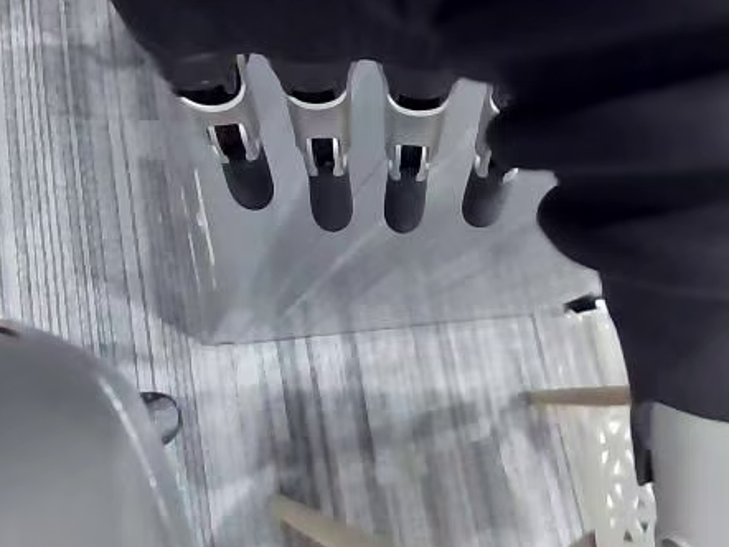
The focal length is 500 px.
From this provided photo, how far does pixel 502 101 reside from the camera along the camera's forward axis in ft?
0.21

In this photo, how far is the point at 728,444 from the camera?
0.229 ft

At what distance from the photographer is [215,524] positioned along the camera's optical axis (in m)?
0.54

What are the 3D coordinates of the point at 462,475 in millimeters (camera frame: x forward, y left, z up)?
(635, -129, -266)

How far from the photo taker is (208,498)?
1.786ft

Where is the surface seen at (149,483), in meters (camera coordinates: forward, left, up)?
(0.180, 0.073, -0.073)

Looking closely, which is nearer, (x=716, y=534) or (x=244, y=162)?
(x=716, y=534)

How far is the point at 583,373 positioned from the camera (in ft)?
2.38

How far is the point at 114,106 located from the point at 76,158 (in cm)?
7.4

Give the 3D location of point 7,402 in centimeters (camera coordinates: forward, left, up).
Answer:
(16.8, 10.9, -4.0)

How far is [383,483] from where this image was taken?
23.78 inches

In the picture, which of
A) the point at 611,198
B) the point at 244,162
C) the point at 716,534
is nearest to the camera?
the point at 611,198

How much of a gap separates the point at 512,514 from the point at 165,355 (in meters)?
0.48

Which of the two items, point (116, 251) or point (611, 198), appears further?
point (116, 251)

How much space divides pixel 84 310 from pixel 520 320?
1.776 ft

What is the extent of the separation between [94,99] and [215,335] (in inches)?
11.41

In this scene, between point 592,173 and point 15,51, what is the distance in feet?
2.30

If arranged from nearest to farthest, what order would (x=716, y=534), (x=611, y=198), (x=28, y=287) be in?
1. (x=611, y=198)
2. (x=716, y=534)
3. (x=28, y=287)

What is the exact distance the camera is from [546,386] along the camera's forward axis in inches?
27.74

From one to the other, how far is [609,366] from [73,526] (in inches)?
29.69

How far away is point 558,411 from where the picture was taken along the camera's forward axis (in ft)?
2.29

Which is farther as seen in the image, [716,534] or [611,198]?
[716,534]

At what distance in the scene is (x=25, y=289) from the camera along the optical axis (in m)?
0.54
